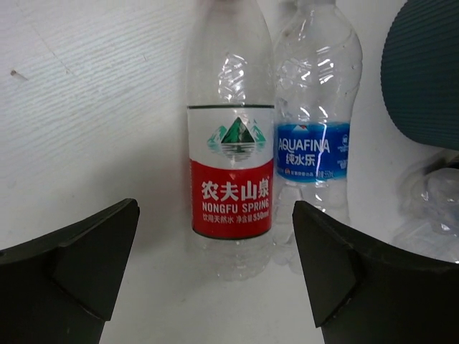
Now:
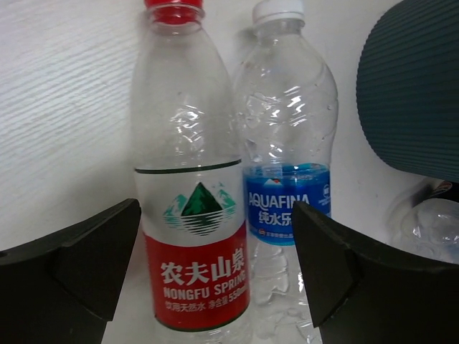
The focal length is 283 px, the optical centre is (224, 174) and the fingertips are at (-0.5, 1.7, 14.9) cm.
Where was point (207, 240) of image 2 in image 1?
[240, 165]
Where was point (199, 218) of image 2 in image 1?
[235, 146]
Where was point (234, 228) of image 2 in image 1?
[262, 161]
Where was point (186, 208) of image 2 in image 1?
[226, 137]
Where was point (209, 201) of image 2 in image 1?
[244, 133]
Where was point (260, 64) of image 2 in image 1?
[297, 30]
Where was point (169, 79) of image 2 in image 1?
[221, 36]
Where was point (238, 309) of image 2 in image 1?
[260, 229]
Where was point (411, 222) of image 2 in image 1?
[421, 187]
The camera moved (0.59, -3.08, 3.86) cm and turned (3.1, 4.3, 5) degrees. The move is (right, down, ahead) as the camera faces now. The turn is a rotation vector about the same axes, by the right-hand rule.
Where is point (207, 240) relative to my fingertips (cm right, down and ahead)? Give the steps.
Same point in image 1: (240, 165)
Lens distortion: small
Corrected for the turn = (240, 165) rotated by (-3.1, -4.3, -5) degrees = (219, 180)
Parallax in y = 180 - 240 = -60 px
Pixels from centre = 180 - 174 = 6 px
Depth = (focal length * move down - pixels from centre * move ahead) / parallax = (283 * (-3.08) - 6 * 3.86) / (-60) = (-871.64 - 23.16) / (-60) = -894.8 / (-60) = 14.9 cm
Right of the camera = (x - centre x) * depth / focal length = (207 - 224) * 14.9 / 283 = -0.9 cm
Down from the camera = (y - centre y) * depth / focal length = (240 - 174) * 14.9 / 283 = 3.5 cm
From the fingertips = (right, down, depth) - fingertips = (-0.9, 3.5, 14.9) - (-0.5, 1.7, 14.9) = (-0.4, 1.8, 0.0) cm
Is that point where the fingertips would close? maybe
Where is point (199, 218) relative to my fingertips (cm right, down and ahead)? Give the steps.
Same point in image 1: (235, 146)
Lens distortion: small
Corrected for the turn = (235, 146) rotated by (-3.1, -4.3, -5) degrees = (212, 161)
Parallax in y = 161 - 218 = -57 px
Pixels from centre = 161 - 174 = -13 px
Depth = (focal length * move down - pixels from centre * move ahead) / parallax = (283 * (-3.08) - (-13) * 3.86) / (-57) = (-871.64 - (-50.18)) / (-57) = -821.46 / (-57) = 14.4 cm
Right of the camera = (x - centre x) * depth / focal length = (199 - 224) * 14.4 / 283 = -1.3 cm
Down from the camera = (y - centre y) * depth / focal length = (218 - 174) * 14.4 / 283 = 2.2 cm
From the fingertips = (right, down, depth) - fingertips = (-1.3, 2.2, 14.4) - (-0.5, 1.7, 14.9) = (-0.8, 0.5, -0.5) cm
Is that point where the fingertips would close? yes
